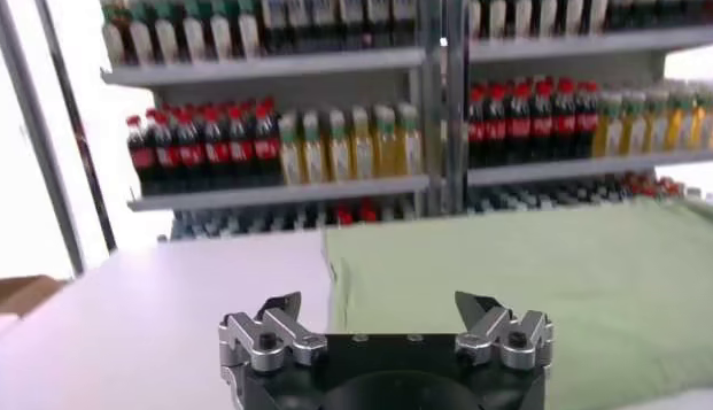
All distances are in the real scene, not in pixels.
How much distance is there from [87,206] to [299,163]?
1.28 metres

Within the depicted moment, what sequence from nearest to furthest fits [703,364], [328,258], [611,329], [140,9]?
[703,364] → [611,329] → [328,258] → [140,9]

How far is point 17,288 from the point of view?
1.80m

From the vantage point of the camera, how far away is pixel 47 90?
1.61 meters

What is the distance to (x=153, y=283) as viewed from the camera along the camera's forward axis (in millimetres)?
487

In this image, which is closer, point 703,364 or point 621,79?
point 703,364

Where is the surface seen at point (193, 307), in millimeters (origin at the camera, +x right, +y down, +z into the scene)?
(-185, 116, 428)

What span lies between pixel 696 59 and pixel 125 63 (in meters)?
1.99

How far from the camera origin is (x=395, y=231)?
58.5cm

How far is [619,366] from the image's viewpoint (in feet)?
1.00

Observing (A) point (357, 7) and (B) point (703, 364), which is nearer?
(B) point (703, 364)

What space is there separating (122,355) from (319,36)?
93.8 centimetres

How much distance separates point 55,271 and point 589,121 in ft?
7.86

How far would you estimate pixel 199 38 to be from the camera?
1.03 m

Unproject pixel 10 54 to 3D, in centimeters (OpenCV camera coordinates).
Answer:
(-140.9, -61.2, 154.4)

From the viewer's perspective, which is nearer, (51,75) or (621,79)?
(621,79)

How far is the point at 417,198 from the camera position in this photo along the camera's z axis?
1.36m

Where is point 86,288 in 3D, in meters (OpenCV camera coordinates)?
(-0.347, 0.108, 0.483)

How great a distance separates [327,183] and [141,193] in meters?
0.56

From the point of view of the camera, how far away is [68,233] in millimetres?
1776

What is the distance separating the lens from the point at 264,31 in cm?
104.7

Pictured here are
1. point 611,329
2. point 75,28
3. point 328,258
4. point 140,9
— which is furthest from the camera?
point 75,28

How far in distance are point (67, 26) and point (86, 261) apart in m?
1.06
